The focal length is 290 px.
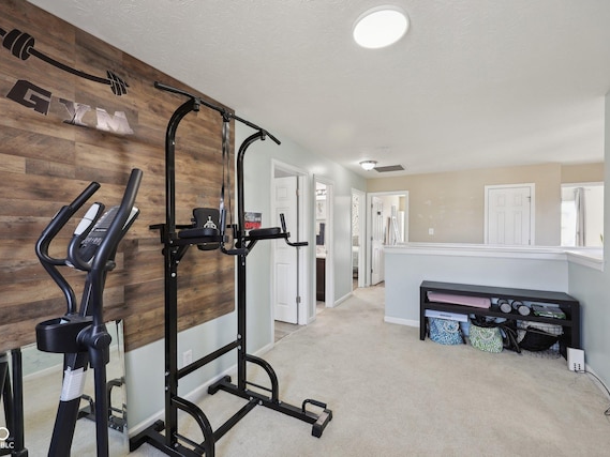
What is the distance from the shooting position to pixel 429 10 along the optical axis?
4.58ft

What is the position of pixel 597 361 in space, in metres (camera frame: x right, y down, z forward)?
(2.42, 1.10, 2.39)

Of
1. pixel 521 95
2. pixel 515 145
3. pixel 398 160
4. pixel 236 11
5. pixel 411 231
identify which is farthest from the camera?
pixel 411 231

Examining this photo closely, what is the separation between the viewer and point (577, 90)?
2.23 m

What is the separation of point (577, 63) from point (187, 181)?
108 inches

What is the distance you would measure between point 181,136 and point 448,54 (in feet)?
6.02

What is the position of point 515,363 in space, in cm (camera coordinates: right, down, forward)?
(199, 128, 275)

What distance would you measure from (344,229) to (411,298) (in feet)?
5.56

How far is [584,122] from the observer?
2.91m

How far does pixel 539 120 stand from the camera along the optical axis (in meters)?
2.86

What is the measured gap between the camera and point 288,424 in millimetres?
1913

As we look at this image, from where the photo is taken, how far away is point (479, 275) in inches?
135

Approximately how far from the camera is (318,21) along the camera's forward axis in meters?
1.48

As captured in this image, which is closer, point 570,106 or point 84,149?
point 84,149

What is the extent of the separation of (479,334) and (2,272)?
3.72 meters

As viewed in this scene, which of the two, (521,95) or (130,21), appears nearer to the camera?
(130,21)

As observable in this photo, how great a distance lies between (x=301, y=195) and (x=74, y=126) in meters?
2.63

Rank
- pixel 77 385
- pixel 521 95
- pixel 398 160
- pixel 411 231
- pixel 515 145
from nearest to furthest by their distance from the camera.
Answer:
pixel 77 385 < pixel 521 95 < pixel 515 145 < pixel 398 160 < pixel 411 231

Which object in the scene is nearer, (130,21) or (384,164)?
(130,21)

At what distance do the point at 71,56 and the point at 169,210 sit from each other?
91 cm

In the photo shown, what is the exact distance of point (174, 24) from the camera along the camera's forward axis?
1500 millimetres

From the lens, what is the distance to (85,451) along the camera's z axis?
1.52 metres

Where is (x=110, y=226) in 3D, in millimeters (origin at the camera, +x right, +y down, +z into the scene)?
(-587, -6, 889)
